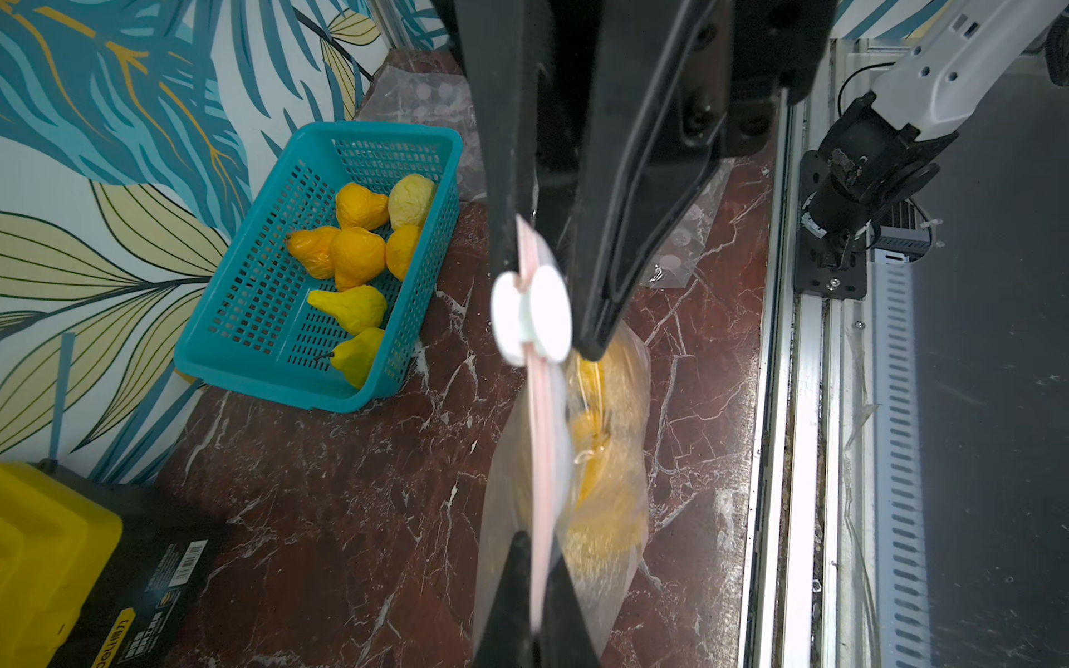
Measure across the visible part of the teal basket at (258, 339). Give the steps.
Actual size ≈ 36.1 cm
Edges: (277, 401), (370, 123)
Size in the image = √((370 − 277)² + (401 − 123)²) = 293 px
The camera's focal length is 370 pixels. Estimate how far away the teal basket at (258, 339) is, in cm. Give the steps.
Distance = focal length × actual size / size in the image = 370 × 36.1 / 293 = 45.6 cm
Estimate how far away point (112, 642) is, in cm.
34.8
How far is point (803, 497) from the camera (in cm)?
37.3
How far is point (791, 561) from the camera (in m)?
0.355
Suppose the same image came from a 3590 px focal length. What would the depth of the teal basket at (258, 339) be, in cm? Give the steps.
Distance = focal length × actual size / size in the image = 3590 × 36.1 / 293 = 442.3 cm
